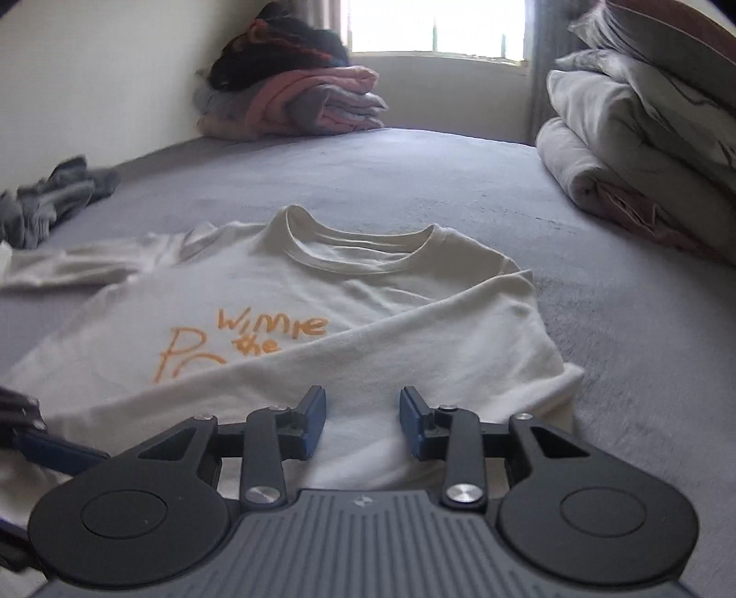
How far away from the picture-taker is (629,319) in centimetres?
22.1

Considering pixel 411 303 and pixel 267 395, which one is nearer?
pixel 267 395

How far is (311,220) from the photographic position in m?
0.332

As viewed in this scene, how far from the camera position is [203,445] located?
0.236ft

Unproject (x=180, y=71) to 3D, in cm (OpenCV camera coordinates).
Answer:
(-116.3, -153.0, 153.9)

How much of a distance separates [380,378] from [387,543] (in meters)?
0.134

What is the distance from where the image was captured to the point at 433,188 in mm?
498

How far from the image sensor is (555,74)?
670 mm

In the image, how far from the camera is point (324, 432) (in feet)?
0.487

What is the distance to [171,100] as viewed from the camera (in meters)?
1.590

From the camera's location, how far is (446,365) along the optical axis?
0.601 feet

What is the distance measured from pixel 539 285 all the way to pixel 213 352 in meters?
0.253

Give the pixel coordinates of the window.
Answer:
[438, 23]

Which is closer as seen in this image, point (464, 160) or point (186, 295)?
point (186, 295)

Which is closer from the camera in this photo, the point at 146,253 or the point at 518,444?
the point at 518,444

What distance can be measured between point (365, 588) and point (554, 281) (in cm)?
29.2

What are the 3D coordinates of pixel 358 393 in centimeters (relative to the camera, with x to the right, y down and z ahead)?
(-0.2, 4.1, 16.9)

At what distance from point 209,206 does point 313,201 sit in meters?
0.154
